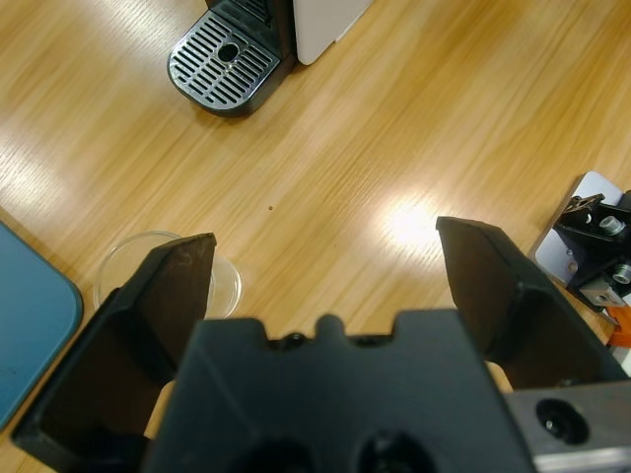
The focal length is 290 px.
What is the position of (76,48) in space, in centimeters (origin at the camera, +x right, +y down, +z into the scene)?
(-24.1, -20.3, 27.7)

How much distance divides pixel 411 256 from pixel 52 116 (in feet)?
1.193

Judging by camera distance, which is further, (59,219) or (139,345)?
(59,219)

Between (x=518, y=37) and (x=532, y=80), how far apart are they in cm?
4.9

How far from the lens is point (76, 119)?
0.271 m

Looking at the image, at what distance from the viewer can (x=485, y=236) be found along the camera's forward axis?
90 mm

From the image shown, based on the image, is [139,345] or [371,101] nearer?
[139,345]

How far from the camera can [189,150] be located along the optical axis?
272 millimetres

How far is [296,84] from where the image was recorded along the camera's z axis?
0.282 m

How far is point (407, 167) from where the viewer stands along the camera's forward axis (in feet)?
0.914

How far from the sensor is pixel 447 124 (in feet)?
0.932

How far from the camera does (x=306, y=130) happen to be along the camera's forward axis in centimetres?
27.8

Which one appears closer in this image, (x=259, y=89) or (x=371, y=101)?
(x=259, y=89)

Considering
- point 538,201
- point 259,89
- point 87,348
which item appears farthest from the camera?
point 538,201

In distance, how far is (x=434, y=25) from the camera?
0.293 m

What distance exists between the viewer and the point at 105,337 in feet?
0.221

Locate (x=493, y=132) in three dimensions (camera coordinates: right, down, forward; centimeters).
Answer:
(16.7, -12.0, 28.5)

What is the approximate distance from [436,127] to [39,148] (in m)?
0.376

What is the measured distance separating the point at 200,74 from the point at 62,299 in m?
0.231

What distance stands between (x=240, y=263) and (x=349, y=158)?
0.142 metres

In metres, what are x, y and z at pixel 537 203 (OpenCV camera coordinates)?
(0.207, -0.050, 0.280)

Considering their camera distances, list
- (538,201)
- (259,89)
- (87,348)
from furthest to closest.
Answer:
(538,201) → (259,89) → (87,348)

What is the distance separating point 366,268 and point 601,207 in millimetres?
209
